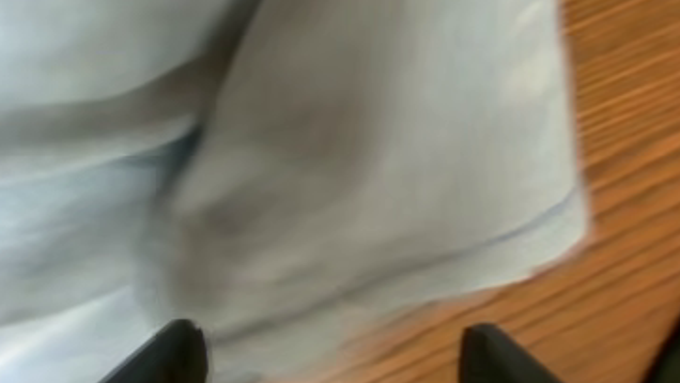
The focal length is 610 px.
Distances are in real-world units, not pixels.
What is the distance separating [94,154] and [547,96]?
0.141 m

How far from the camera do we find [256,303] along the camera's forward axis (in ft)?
0.683

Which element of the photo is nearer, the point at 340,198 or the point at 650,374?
the point at 340,198

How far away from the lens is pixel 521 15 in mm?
181

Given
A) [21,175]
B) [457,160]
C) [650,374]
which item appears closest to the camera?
[21,175]

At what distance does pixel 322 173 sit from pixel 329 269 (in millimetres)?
35

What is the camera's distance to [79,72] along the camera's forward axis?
0.166 metres

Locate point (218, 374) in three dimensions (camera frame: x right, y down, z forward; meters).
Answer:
(-0.042, 0.063, 0.219)

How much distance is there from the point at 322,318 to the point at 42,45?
12.5 cm

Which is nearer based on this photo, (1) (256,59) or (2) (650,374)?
(1) (256,59)

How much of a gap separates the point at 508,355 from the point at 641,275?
0.593 feet

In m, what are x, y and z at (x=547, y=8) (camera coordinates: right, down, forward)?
(0.063, -0.056, 0.182)

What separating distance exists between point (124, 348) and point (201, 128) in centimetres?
8.2

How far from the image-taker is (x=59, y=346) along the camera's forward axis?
0.663 ft

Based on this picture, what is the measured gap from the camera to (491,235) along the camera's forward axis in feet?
0.706

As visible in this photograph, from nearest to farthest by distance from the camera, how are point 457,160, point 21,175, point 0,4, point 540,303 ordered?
point 0,4
point 21,175
point 457,160
point 540,303

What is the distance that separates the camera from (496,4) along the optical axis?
17.9 cm

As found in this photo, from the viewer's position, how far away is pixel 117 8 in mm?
160

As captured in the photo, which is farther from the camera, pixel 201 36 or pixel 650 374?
pixel 650 374

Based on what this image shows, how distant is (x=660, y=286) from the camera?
241mm

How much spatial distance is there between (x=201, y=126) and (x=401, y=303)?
0.095m

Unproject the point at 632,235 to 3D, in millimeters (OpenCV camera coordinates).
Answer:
(107, 16, 227)

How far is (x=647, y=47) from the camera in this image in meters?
0.195
